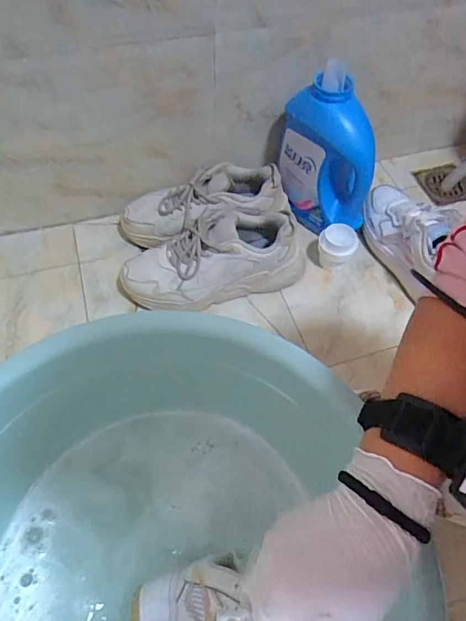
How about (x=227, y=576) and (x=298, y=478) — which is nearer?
(x=227, y=576)

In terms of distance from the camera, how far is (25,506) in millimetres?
484

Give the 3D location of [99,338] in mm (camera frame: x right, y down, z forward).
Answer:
(-136, 28, 451)

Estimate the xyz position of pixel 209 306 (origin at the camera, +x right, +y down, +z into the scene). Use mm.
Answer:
(-36, -6, 678)

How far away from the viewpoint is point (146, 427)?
536 millimetres

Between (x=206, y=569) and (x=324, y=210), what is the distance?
0.543m

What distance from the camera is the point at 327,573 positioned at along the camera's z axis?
261 mm

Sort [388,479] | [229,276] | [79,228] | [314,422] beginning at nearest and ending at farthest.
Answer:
[388,479] < [314,422] < [229,276] < [79,228]

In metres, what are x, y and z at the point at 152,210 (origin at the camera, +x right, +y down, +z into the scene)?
(-0.132, -0.163, 0.721)

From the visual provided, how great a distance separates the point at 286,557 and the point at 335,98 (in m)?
0.552

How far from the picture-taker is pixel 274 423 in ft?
1.664

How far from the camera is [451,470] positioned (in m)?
0.278

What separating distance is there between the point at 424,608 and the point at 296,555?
0.515 feet

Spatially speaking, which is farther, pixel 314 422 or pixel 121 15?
pixel 121 15

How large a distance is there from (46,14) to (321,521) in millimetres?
591

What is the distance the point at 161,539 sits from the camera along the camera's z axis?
48.0cm

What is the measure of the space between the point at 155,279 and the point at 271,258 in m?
0.173

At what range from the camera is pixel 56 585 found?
451 millimetres

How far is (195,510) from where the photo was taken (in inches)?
19.54

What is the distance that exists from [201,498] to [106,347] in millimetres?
206

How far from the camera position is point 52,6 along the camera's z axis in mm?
502

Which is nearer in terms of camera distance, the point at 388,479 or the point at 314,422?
the point at 388,479

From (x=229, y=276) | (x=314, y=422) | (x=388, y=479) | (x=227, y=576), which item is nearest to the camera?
(x=388, y=479)
